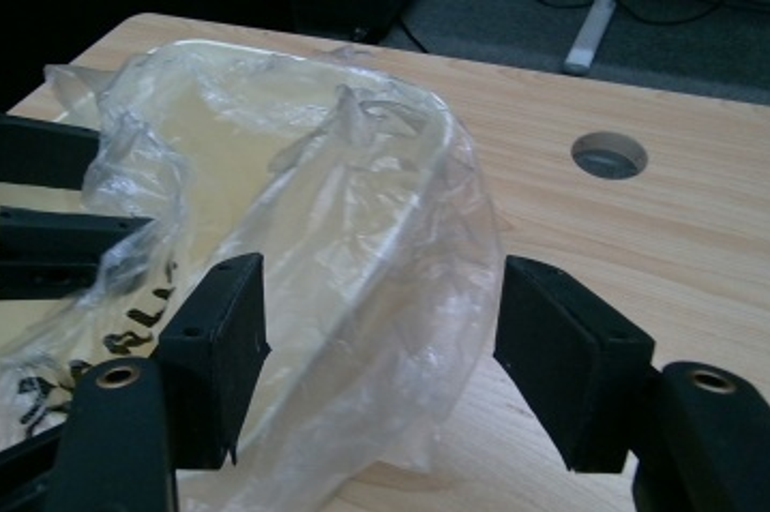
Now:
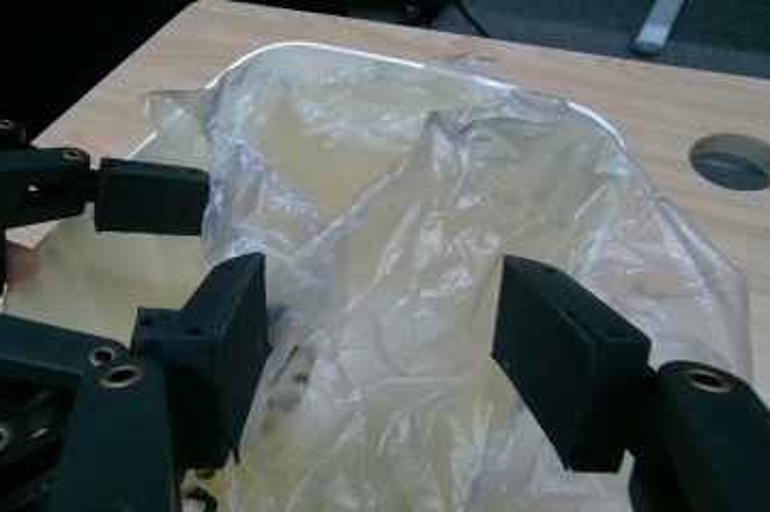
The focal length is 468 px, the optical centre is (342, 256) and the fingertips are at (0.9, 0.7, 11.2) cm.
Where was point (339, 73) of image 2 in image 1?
[239, 64]
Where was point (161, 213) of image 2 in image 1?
[51, 166]
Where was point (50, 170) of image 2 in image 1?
out of view
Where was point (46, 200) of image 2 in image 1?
out of view
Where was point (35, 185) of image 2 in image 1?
out of view
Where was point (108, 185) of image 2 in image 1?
out of view
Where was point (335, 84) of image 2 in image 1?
[235, 73]
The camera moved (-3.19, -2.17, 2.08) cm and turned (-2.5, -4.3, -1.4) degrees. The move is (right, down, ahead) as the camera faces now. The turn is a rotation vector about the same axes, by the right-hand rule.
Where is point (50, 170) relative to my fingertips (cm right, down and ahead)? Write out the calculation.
In image 1: out of view, so can't triangulate
Depth ~ 12.7 cm
Right of the camera = (x - centre x) * depth / focal length = (50 - 342) * 12.7 / 468 = -7.9 cm
Down from the camera = (y - centre y) * depth / focal length = (170 - 256) * 12.7 / 468 = -2.3 cm
From the fingertips = (right, down, depth) - fingertips = (-7.9, -2.3, 12.7) - (0.9, 0.7, 11.2) = (-8.8, -3.0, 1.5) cm
Between the fingers? no
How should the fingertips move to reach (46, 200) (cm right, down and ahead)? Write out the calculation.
In image 1: out of view, so can't triangulate
Depth ~ 13.3 cm
Right of the camera = (x - centre x) * depth / focal length = (46 - 342) * 13.3 / 468 = -8.4 cm
Down from the camera = (y - centre y) * depth / focal length = (200 - 256) * 13.3 / 468 = -1.6 cm
From the fingertips = (right, down, depth) - fingertips = (-8.4, -1.6, 13.3) - (0.9, 0.7, 11.2) = (-9.3, -2.3, 2.1) cm
Between the fingers? no
